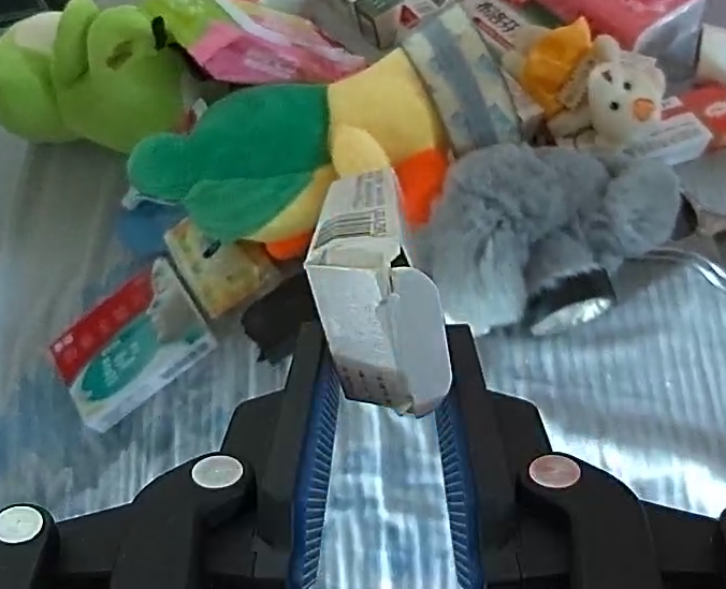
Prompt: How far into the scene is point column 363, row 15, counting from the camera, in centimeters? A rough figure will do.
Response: 47 centimetres

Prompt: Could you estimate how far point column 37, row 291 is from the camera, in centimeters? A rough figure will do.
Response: 46 centimetres

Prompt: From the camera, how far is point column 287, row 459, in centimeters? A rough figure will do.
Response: 8 centimetres

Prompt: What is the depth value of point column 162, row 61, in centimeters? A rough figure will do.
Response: 39 centimetres

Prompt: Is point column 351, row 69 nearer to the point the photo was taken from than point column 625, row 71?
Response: no

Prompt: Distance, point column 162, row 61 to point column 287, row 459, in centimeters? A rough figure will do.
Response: 37 centimetres

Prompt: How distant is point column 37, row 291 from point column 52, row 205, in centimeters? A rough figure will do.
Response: 7 centimetres

